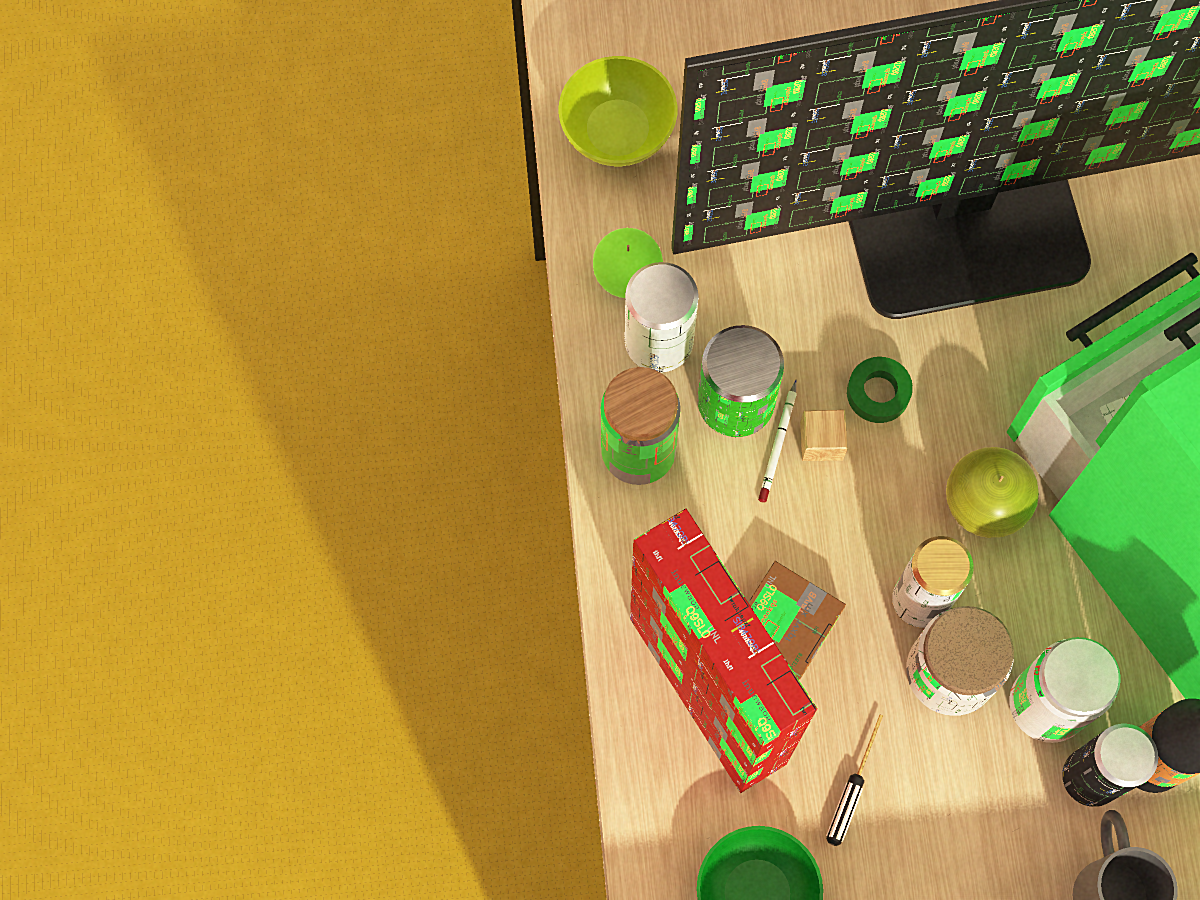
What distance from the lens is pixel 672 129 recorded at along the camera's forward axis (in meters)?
1.938

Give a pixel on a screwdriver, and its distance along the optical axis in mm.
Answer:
[849, 799], 1772 mm

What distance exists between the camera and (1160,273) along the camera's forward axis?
6.032ft

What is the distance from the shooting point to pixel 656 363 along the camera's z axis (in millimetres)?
1881

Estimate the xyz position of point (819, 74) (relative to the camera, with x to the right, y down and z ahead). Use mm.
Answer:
(174, -297, 1578)

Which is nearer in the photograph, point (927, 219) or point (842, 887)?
point (842, 887)

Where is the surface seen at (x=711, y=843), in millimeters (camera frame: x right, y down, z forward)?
(99, 350, 1775)

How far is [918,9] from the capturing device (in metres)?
2.026

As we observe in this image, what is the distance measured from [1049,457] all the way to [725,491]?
0.980 feet

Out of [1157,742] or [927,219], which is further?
[927,219]

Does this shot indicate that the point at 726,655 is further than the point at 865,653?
No

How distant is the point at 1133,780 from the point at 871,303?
52.7cm

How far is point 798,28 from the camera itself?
2.020 metres

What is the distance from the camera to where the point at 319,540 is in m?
2.756

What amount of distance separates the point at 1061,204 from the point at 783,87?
476 millimetres

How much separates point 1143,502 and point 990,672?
0.199 meters

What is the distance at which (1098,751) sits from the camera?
166.5cm

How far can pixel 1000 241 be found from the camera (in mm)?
1938
